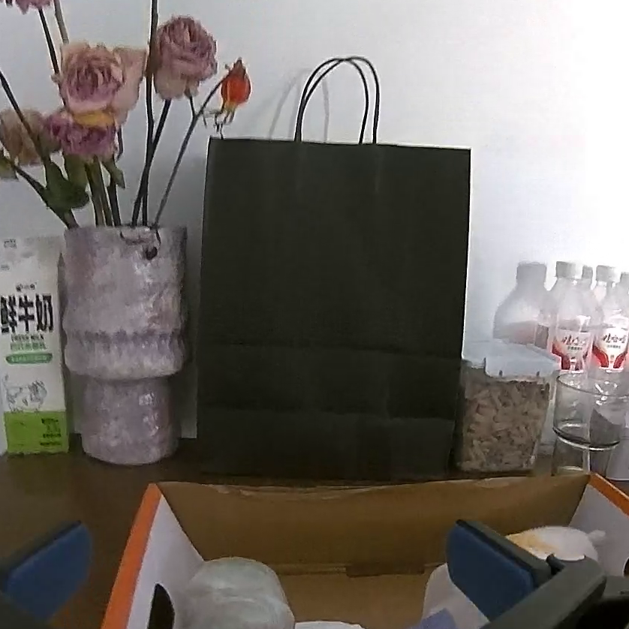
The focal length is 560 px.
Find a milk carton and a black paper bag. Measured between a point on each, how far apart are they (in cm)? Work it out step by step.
Milk carton: at (30, 368), depth ≈ 55.3 cm
Black paper bag: at (334, 250), depth ≈ 50.5 cm
Difference across the image ≈ 32.9 cm
Depth difference = 55.3 − 50.5 = 4.8 cm
Straight-line distance = √(difference across the image² + depth difference²) = √(32.9² + 4.8²) = 33.2 cm
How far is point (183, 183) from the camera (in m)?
0.582
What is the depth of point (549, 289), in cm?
59.6
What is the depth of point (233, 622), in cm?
26.6
